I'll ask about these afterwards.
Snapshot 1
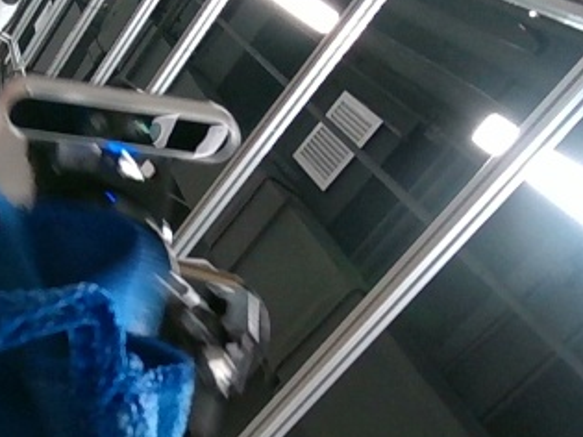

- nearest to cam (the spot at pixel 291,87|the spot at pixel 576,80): The spot at pixel 576,80
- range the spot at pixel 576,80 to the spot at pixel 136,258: 96.3 centimetres
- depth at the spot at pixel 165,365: 15.2 centimetres
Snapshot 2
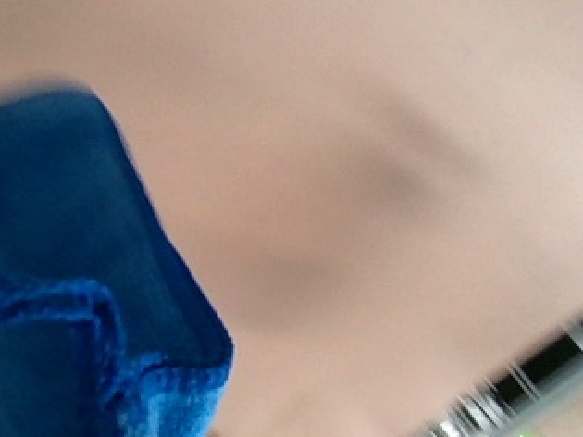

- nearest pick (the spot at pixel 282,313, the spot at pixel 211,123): The spot at pixel 211,123
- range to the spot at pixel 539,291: 137.5 centimetres
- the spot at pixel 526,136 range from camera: 93.6 centimetres
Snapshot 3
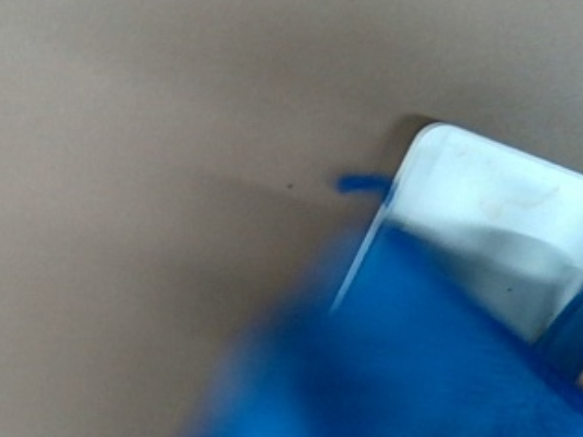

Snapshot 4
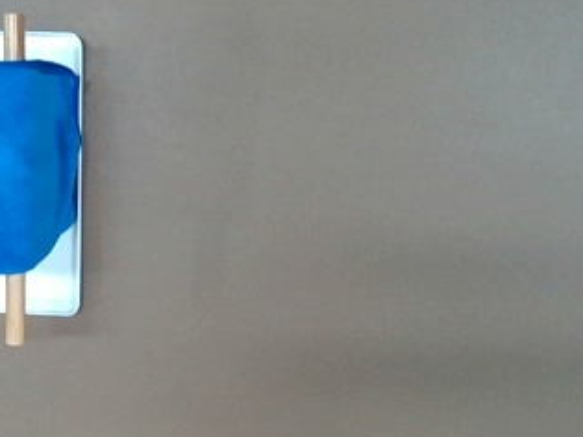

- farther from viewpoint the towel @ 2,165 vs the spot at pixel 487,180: The spot at pixel 487,180
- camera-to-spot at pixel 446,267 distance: 65.3 centimetres
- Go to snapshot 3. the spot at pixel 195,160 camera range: 30.8 centimetres
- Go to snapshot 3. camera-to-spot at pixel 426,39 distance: 30.3 centimetres
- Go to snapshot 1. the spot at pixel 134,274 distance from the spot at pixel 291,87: 144.8 centimetres
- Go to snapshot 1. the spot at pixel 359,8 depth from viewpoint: 151.2 centimetres
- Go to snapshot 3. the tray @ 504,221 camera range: 32.3 centimetres
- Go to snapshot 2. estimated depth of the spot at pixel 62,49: 50.4 centimetres
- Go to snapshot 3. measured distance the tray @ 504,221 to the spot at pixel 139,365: 17.6 centimetres
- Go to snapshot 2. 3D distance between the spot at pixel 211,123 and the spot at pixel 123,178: 38.9 centimetres
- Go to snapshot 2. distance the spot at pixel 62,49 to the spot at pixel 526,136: 61.9 centimetres
